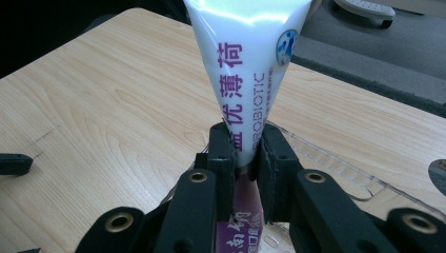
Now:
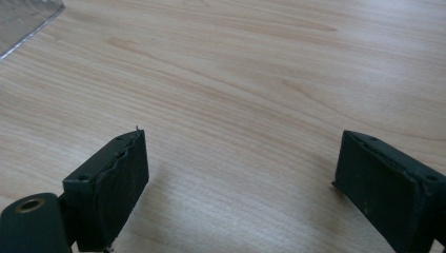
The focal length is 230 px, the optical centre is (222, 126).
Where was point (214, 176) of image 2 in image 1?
out of view
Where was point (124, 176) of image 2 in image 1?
on the gripper
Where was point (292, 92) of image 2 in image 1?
out of view
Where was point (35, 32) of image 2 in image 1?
out of view
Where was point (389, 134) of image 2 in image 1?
out of view
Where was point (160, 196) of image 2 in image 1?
out of view
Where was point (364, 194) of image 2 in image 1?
on the gripper
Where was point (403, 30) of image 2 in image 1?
out of view
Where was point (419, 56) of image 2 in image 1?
out of view
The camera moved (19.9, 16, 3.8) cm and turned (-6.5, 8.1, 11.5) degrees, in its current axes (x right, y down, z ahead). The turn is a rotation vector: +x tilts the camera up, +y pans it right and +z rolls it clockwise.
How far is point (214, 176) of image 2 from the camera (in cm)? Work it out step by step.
In image 1: out of view, so can't triangulate
Estimated depth ≈ 10.5 cm
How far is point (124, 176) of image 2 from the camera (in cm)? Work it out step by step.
In image 1: it moves with the camera, so can't triangulate
Estimated depth ≈ 7.1 cm
